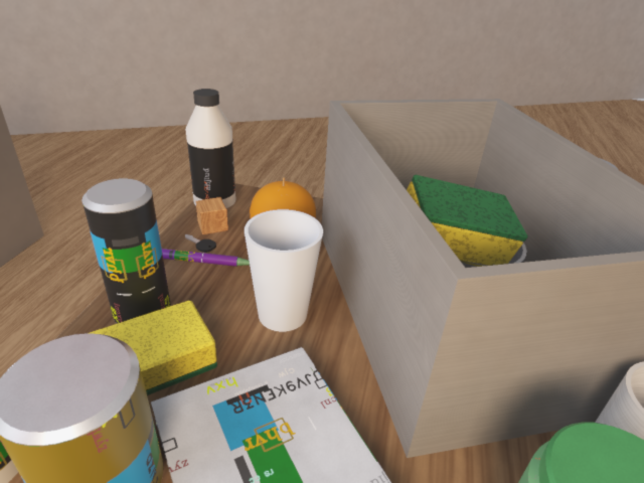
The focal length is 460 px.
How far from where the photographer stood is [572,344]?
12.03 inches

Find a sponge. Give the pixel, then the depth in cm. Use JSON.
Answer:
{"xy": [470, 219], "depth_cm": 36.9}

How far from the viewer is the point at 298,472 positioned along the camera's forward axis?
30.7 centimetres

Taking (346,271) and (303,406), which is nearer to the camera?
(303,406)

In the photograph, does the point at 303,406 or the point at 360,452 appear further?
the point at 303,406

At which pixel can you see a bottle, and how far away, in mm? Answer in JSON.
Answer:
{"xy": [210, 150], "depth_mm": 569}

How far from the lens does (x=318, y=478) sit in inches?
12.00

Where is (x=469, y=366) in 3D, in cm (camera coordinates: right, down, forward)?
(9.4, 8.0, 29.5)

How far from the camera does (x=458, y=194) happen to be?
1.290 ft

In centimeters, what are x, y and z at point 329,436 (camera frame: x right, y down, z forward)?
(0.5, 13.9, 33.0)

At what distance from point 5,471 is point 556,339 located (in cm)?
37.2

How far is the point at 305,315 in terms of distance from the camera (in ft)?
1.470

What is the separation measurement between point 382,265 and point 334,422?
12.3 centimetres

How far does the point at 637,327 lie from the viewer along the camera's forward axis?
311mm

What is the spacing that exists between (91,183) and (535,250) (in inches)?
94.12

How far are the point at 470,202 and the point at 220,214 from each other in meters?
0.302

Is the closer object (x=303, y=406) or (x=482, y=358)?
(x=482, y=358)

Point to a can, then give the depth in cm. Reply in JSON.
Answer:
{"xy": [127, 247], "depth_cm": 37.7}

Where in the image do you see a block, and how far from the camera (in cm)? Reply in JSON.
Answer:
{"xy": [211, 215], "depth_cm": 55.8}

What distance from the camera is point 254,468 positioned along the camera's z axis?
308mm

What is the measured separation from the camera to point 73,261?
1852mm
